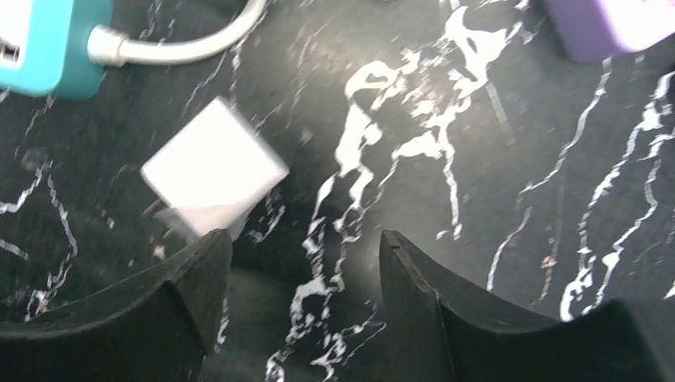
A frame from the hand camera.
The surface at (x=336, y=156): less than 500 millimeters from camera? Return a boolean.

true

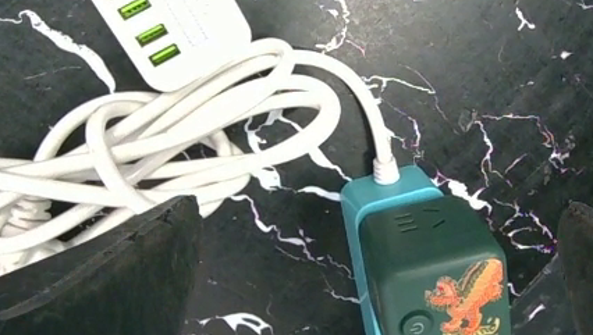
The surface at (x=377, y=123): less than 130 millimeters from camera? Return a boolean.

false

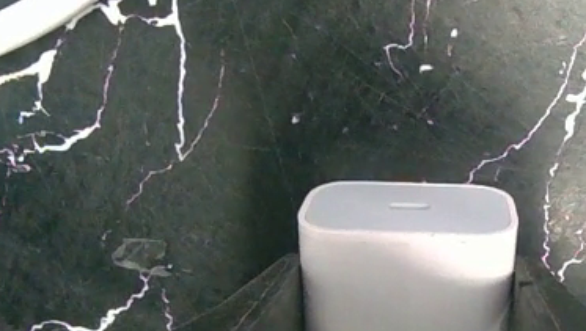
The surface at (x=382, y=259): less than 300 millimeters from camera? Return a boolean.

true

